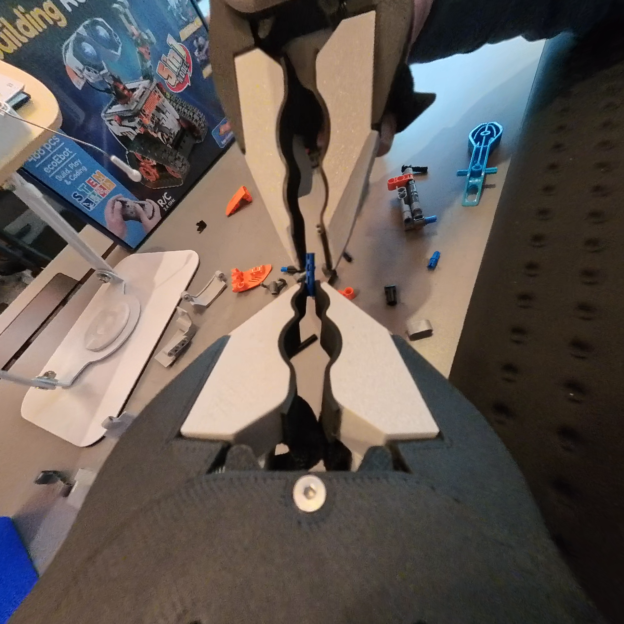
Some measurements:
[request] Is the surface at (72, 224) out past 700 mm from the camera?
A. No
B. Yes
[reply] B
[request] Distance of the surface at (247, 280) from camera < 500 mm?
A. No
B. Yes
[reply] B
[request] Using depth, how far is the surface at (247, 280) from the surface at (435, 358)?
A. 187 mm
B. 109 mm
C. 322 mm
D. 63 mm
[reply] A
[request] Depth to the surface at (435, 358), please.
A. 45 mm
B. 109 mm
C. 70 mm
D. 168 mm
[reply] D
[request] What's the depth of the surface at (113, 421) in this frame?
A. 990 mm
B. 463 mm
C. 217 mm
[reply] C
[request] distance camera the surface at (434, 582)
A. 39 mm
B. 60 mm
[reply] A
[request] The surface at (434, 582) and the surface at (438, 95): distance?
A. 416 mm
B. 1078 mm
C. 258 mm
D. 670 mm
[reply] A
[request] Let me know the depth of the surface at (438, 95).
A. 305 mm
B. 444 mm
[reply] A
